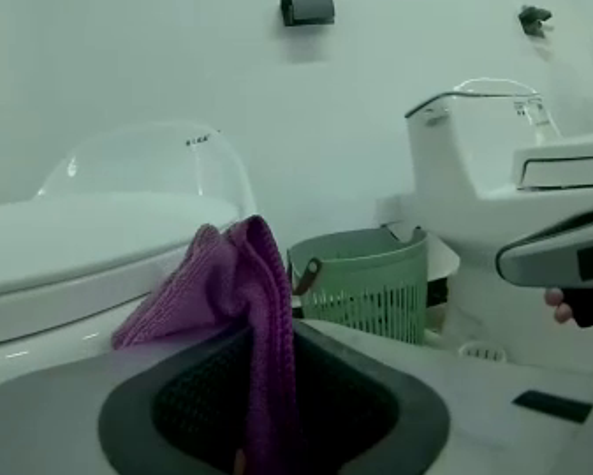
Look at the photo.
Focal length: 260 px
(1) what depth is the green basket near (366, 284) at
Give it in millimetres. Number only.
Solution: 536
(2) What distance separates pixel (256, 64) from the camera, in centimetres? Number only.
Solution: 74.4
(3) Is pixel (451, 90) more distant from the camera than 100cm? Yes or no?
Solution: No
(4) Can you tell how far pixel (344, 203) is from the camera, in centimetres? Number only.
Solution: 84.7
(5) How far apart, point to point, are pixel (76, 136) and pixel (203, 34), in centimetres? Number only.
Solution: 57.4
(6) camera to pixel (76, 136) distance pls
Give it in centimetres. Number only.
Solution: 69.1
